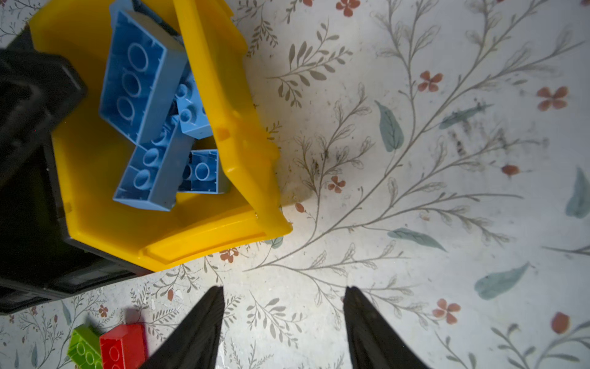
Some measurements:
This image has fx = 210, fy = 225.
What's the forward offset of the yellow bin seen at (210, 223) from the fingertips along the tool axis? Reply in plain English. Along the gripper's pointing direction, the yellow bin lies ahead of the fingertips by 47mm.
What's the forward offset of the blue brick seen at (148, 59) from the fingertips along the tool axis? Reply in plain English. Along the gripper's pointing direction, the blue brick seen at (148, 59) lies ahead of the fingertips by 76mm.
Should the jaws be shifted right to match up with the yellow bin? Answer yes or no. No.
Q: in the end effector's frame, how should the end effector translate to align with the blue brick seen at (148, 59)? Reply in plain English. The planar move that aligns the end effector with the blue brick seen at (148, 59) is 83mm left and 93mm up.
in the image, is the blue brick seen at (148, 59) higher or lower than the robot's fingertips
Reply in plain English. The blue brick seen at (148, 59) is higher in the image.
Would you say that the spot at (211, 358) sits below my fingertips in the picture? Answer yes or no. Yes.
